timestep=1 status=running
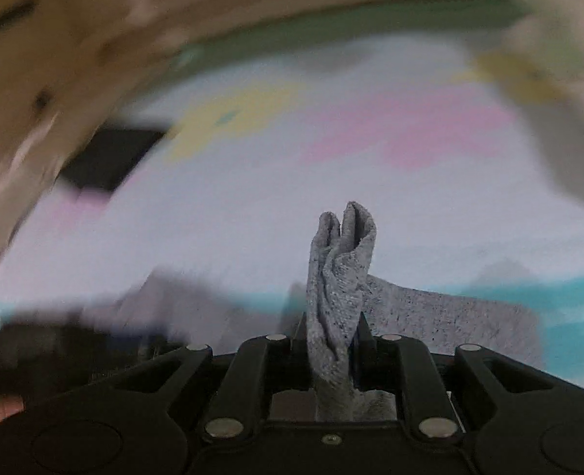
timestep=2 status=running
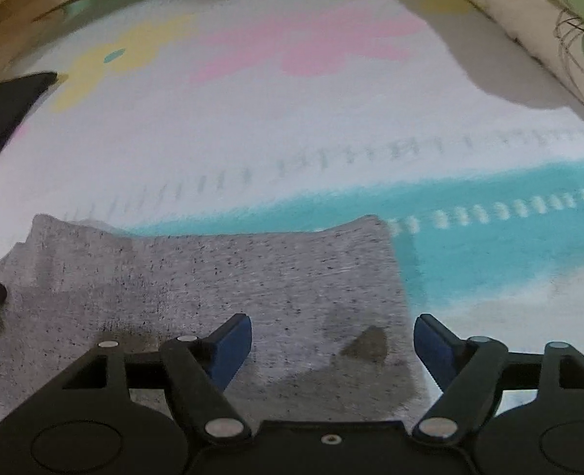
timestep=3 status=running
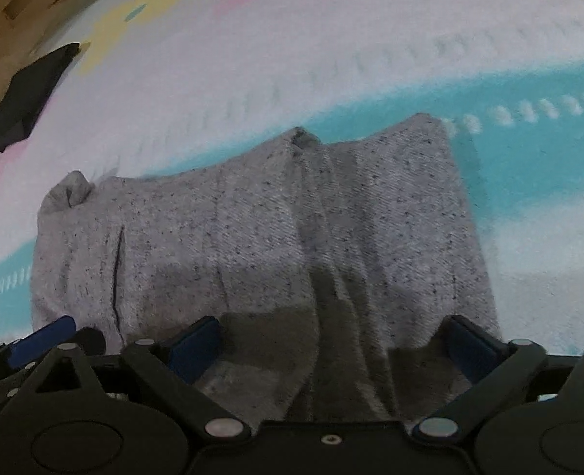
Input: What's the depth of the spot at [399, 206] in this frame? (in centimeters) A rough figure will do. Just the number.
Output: 14
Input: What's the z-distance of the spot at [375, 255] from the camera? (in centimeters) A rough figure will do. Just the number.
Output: 14
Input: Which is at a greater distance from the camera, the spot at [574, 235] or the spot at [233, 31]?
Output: spot at [233, 31]
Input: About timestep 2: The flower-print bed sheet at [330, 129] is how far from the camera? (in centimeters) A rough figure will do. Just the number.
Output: 30
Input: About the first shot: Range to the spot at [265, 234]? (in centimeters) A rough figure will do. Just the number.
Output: 39
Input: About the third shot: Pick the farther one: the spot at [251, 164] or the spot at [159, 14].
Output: spot at [159, 14]
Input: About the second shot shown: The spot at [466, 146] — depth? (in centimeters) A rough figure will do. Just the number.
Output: 27
